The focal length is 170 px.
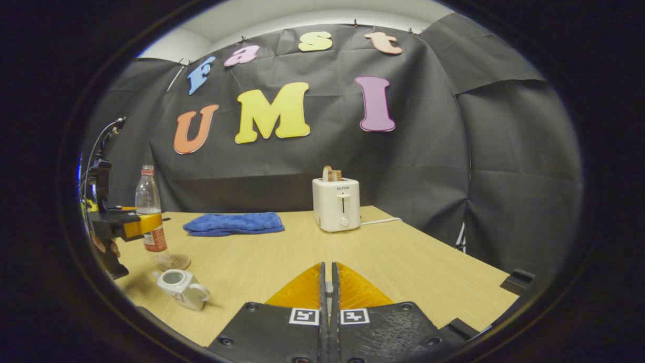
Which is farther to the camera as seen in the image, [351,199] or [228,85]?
[228,85]

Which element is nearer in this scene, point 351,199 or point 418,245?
point 418,245

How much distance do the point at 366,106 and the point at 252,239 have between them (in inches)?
28.55

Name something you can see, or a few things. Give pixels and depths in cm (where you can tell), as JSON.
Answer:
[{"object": "teapot", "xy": [180, 288]}, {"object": "wooden table", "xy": [413, 259], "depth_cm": 30.3}, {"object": "toaster", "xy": [336, 204], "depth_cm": 49.7}]

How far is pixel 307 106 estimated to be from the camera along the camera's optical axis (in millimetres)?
719

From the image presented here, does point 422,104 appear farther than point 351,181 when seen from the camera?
Yes

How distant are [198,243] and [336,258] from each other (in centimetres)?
41.7

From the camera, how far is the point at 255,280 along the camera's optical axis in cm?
25.8

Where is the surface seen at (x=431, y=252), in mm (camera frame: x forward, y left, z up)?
(314, -256, -179)

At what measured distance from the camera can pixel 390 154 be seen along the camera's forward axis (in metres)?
0.711

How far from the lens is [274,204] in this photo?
779 mm

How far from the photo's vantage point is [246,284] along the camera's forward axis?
0.243 meters

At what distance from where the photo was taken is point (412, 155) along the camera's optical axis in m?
0.677

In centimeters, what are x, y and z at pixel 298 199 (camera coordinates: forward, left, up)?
(77.3, 10.9, -8.9)

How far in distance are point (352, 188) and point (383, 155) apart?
322mm

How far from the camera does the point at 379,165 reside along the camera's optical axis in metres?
0.733

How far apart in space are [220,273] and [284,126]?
68.1cm

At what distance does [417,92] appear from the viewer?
2.067 feet
